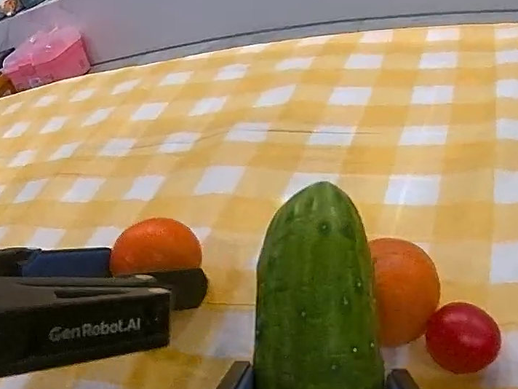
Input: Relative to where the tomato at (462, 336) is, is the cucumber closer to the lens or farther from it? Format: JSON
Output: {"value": "closer"}
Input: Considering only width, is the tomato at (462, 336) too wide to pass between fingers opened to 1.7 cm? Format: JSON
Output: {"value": true}
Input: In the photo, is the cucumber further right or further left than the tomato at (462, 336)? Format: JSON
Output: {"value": "left"}
